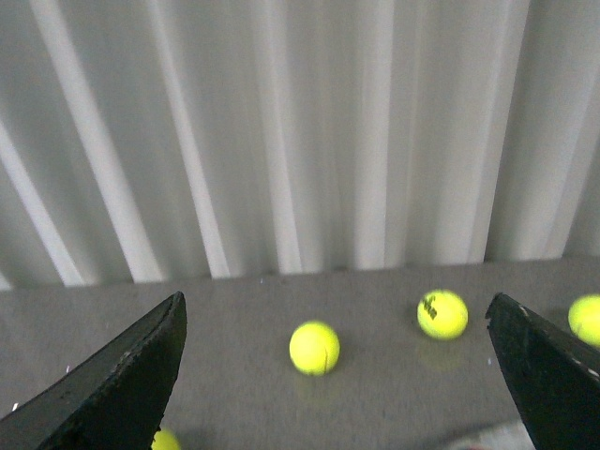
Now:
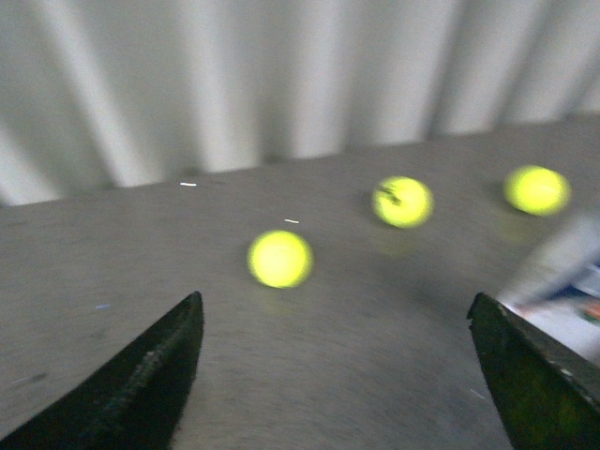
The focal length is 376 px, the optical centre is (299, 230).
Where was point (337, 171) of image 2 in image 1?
[391, 282]
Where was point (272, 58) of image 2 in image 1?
[335, 186]
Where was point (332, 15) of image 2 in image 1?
[382, 155]
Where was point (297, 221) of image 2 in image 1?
[342, 321]
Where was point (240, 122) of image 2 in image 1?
[306, 233]
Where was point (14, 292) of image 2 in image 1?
hidden
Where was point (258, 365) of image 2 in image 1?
[273, 438]
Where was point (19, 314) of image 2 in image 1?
hidden
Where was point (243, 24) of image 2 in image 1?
[311, 162]
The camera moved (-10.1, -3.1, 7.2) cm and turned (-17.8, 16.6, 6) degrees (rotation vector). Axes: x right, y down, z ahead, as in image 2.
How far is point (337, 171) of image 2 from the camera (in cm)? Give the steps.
Match in image 1: (391, 282)
Lens distortion: small
Corrected for the turn = (391, 282) rotated by (17.8, -16.6, -6) degrees = (279, 160)
Shift in x = 279 - 337 = -58 px
Pixels from centre = 279 - 299 = -20 px
Depth = (focal length * move right - pixels from centre * move ahead) / shift = (376 * (-10.1) - (-20) * 7.2) / (-58) = (-3797.6 - (-144)) / (-58) = -3653.6 / (-58) = 63.0 cm
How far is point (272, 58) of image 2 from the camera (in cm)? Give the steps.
Match in image 1: (335, 186)
Lens distortion: small
Corrected for the turn = (335, 186) rotated by (17.8, -16.6, -6) degrees = (210, 58)
Shift in x = 210 - 272 = -62 px
Pixels from centre = 210 - 299 = -89 px
Depth = (focal length * move right - pixels from centre * move ahead) / shift = (376 * (-10.1) - (-89) * 7.2) / (-62) = (-3797.6 - (-640.8)) / (-62) = -3156.8 / (-62) = 50.9 cm
